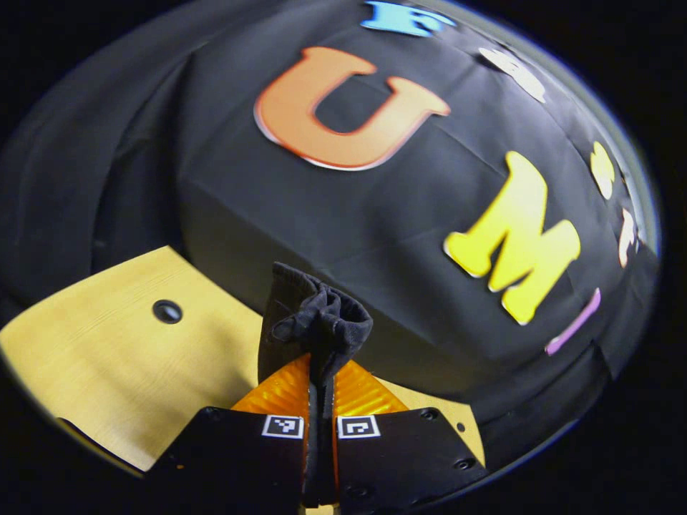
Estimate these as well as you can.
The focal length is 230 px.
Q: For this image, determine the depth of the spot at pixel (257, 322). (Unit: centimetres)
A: I'd estimate 41 cm.
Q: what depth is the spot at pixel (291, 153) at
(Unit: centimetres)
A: The spot at pixel (291, 153) sits about 31 cm away.
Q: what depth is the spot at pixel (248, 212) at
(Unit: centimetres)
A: It's roughly 35 cm from the lens.
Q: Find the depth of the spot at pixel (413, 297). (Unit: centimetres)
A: It's 39 cm away.
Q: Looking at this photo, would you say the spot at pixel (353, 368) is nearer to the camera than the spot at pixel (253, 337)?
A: Yes
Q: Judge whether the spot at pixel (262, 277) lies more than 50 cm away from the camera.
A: No
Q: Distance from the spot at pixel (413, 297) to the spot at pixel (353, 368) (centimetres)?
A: About 30 cm apart.
